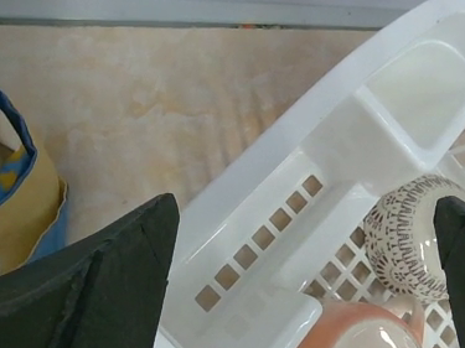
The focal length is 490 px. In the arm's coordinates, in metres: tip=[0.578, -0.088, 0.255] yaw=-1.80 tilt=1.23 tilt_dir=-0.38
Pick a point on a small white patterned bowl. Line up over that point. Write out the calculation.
Small white patterned bowl: pixel (398, 227)
Where the gripper would land: (186, 267)
Error right in the picture: about 0.156 m
Error up in the picture: about 0.034 m
Picture right, in the arm's axes = (cos(yaw), sin(yaw)) = (cos(-1.80), sin(-1.80)) = (-0.227, -0.974)
Picture up, in the arm's axes = (-sin(yaw), cos(yaw)) = (0.974, -0.227)
Move = error right * picture right + error up * picture up = 0.156 * (-0.227, -0.974) + 0.034 * (0.974, -0.227) = (-0.002, -0.160) m
Goal = tip + move = (0.578, -0.088) + (-0.002, -0.160) = (0.576, -0.248) m
Length of the move = sqrt((-0.002)^2 + (-0.160)^2) = 0.160 m
Lined up already (within 0.02 m)? 0.160 >= 0.02, so no
